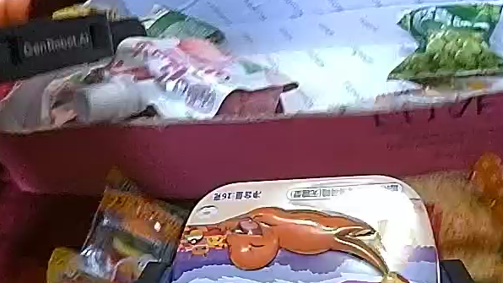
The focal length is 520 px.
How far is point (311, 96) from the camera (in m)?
0.262
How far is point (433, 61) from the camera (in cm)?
21.8
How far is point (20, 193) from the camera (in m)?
0.266
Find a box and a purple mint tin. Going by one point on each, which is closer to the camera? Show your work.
Box: at (273, 153), depth: about 19.2 cm
Purple mint tin: at (305, 280), depth: about 10.5 cm
Compare the depths: 10.5 < 19.2
Closer to the camera: purple mint tin
